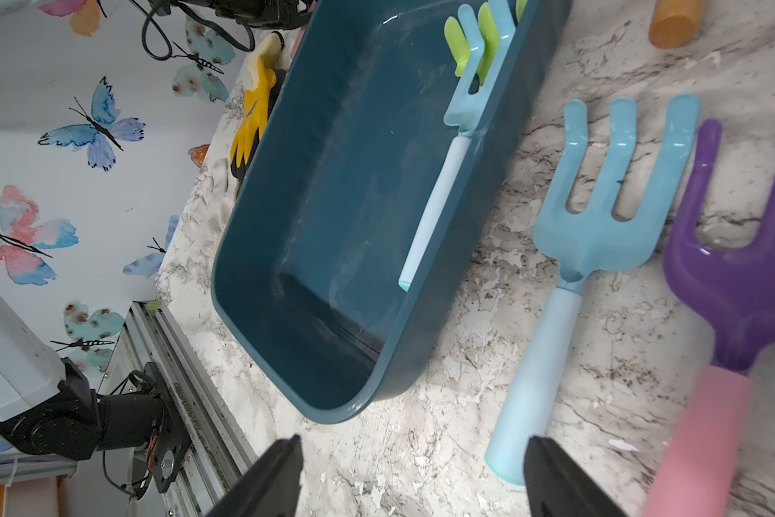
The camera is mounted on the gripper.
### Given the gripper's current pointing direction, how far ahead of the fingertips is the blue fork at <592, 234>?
~11.9 centimetres.

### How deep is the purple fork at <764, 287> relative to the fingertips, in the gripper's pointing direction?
~6.6 centimetres.

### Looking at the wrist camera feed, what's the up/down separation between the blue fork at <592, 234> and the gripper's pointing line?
Up: 2.1 centimetres.

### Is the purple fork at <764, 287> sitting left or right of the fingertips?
Right.

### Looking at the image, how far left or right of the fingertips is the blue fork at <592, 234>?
Right: 10.8 centimetres.

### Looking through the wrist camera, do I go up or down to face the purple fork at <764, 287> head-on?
Up.

